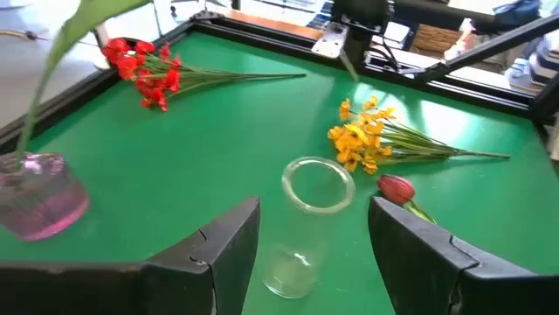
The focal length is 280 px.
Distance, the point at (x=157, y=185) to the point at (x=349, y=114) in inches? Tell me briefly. Straight line: 12.5 inches.
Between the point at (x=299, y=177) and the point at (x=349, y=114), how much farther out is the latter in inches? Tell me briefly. By about 11.0 inches.
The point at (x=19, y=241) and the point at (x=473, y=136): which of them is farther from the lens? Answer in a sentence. My answer is the point at (x=473, y=136).
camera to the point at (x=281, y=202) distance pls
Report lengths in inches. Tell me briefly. Close to 13.6 inches.
